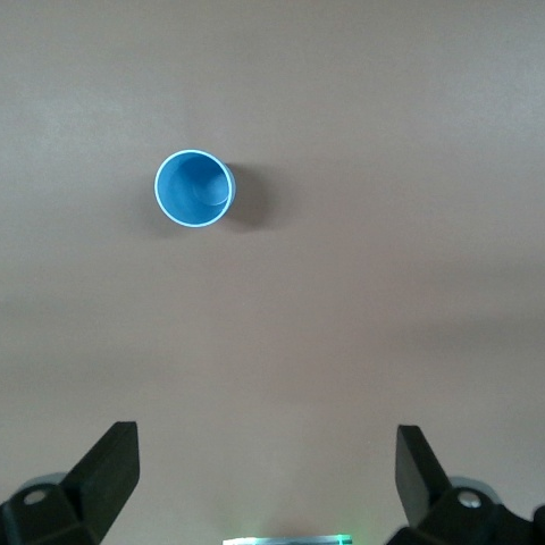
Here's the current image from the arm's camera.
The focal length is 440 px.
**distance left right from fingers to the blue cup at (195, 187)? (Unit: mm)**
116 mm left, approximately.

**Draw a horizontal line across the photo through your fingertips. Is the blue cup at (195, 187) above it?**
Yes.

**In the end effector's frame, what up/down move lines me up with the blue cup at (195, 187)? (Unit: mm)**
The gripper should go 122 mm up.

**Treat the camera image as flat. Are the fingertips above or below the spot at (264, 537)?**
In the camera image, the fingertips are above the spot at (264, 537).

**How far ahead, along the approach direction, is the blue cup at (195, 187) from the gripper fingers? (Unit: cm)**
40.5 cm.

